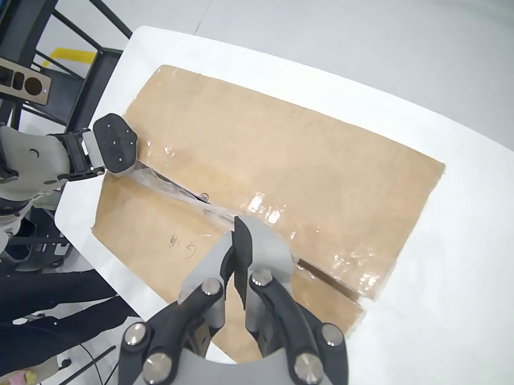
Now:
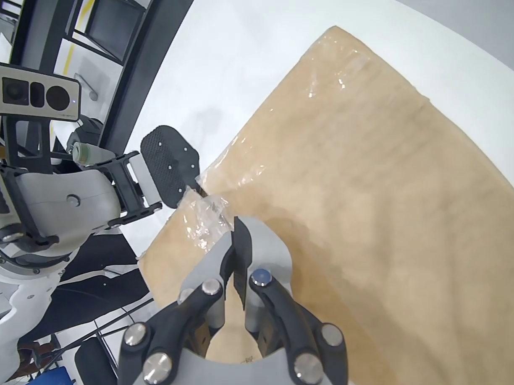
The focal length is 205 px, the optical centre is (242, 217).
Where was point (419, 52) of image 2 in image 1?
[248, 70]
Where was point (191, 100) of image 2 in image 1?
hidden
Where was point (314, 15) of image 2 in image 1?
[193, 63]
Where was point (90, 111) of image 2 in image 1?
hidden
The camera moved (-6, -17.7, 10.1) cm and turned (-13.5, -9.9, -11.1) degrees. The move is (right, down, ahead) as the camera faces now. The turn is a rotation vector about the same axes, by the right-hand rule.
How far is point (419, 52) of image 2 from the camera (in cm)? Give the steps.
In image 1: (248, 70)
Lens distortion: too large to triangulate
Depth by eye ≈ 19.9 cm
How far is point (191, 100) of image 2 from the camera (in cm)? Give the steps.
In image 1: hidden, so can't triangulate
Depth by eye ≈ 36.1 cm
